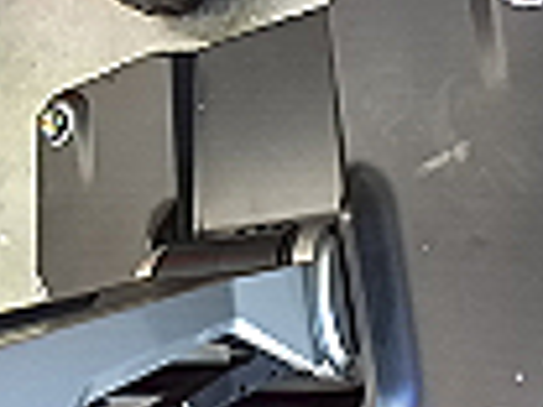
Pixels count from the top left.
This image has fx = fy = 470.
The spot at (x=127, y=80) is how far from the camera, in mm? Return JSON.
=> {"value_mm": 578}
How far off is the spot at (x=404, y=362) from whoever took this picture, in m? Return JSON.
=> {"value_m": 0.37}
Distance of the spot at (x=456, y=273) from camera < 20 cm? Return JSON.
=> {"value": false}
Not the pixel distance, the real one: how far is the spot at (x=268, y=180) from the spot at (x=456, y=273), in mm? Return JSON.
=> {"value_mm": 218}
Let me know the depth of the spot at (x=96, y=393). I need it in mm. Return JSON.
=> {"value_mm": 182}
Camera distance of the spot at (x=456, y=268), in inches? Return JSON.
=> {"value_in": 15}
